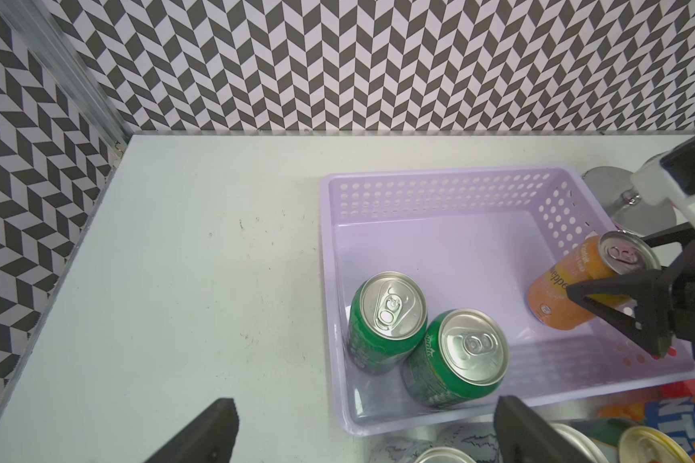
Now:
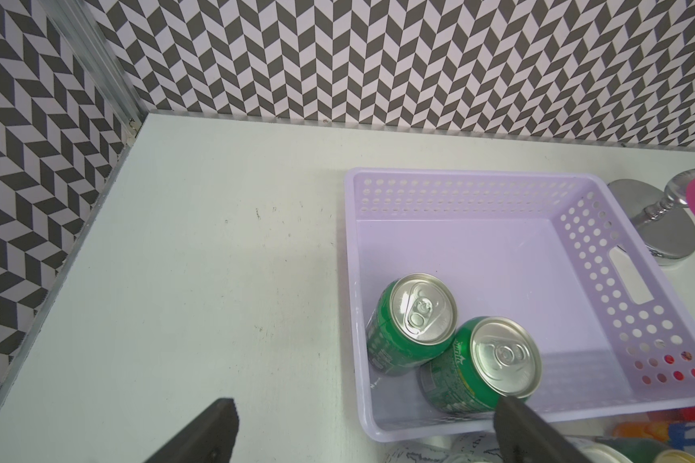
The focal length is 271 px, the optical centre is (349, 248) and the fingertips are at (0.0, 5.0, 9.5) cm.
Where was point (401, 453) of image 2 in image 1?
[382, 448]
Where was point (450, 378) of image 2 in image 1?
[425, 371]
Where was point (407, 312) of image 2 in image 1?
[377, 310]
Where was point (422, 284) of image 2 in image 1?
[391, 282]
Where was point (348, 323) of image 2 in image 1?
[326, 325]
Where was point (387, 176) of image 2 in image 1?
[363, 180]
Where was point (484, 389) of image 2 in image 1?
[453, 379]
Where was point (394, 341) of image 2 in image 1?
[367, 339]
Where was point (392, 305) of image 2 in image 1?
[363, 304]
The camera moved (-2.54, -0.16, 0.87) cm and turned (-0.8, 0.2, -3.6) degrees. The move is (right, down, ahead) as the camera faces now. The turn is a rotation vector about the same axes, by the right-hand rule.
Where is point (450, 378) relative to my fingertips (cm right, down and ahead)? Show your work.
Match in image 1: (425, 371)
Lens distortion: small
Corrected for the turn = (425, 371) rotated by (0.8, -0.2, 3.6) degrees = (416, 371)
Parallax in x = 416 − 450 = -34 px
Pixels from centre = 416 − 349 = 67 px
Depth = (focal length × move right − pixels from centre × move ahead) / parallax = (271 × (-2.54) − 67 × 0.87) / (-34) = (-688.34 − 58.29) / (-34) = -746.63 / (-34) = 22.0 cm
Right of the camera ≈ 8.1 cm
Down from the camera ≈ 9.8 cm
From the fingertips = (right, down, depth) − fingertips = (8.1, 9.8, 22.0) − (0.0, 5.0, 9.5) = (8.1, 4.8, 12.5) cm
Between the fingers? no
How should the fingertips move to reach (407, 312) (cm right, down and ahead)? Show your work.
Match in image 1: (377, 310)
Lens distortion: small
Corrected for the turn = (377, 310) rotated by (0.8, -0.2, 3.6) degrees = (372, 308)
Parallax in x = 372 − 407 = -35 px
Pixels from centre = 372 − 349 = 23 px
Depth = (focal length × move right − pixels from centre × move ahead) / parallax = (271 × (-2.54) − 23 × 0.87) / (-35) = (-688.34 − 20.01) / (-35) = -708.35 / (-35) = 20.2 cm
Right of the camera ≈ 4.3 cm
Down from the camera ≈ 4.5 cm
From the fingertips = (right, down, depth) − fingertips = (4.3, 4.5, 20.2) − (0.0, 5.0, 9.5) = (4.3, -0.5, 10.7) cm
Between the fingers? no
